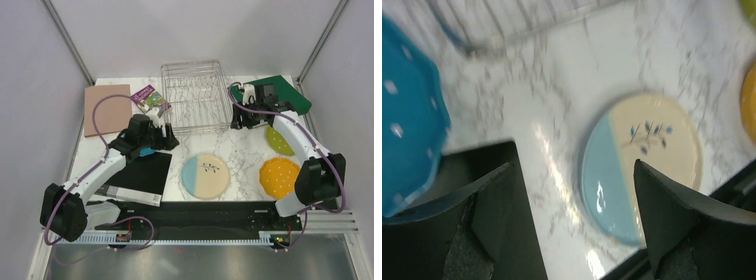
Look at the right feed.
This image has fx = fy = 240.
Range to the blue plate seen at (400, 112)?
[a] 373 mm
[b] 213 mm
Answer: b
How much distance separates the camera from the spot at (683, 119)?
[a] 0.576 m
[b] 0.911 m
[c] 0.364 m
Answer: c
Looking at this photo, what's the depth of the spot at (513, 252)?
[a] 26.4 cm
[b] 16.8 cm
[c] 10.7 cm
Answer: a
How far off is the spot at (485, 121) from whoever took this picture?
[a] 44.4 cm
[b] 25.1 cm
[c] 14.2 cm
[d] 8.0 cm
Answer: b
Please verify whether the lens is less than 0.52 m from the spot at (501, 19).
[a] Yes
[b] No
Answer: a
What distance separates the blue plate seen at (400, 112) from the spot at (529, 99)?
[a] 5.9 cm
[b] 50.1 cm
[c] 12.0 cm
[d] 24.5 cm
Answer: c
